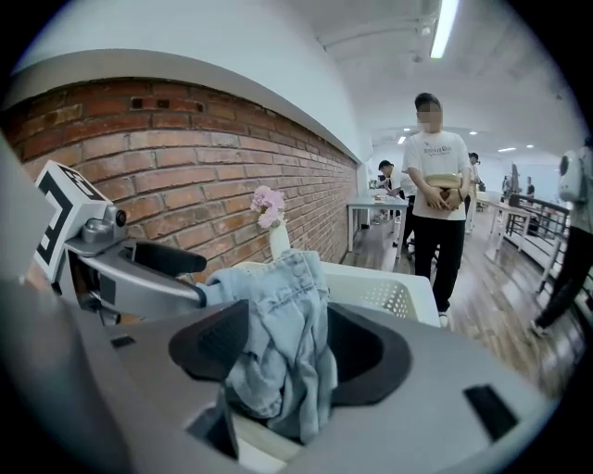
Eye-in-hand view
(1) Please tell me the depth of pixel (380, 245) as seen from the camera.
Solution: 203cm
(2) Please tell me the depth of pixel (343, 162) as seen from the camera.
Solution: 161cm
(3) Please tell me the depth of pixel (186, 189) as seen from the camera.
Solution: 32cm
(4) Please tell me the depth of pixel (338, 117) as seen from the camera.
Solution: 101cm
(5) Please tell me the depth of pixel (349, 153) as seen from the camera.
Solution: 152cm
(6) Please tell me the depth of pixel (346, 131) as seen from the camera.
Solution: 127cm
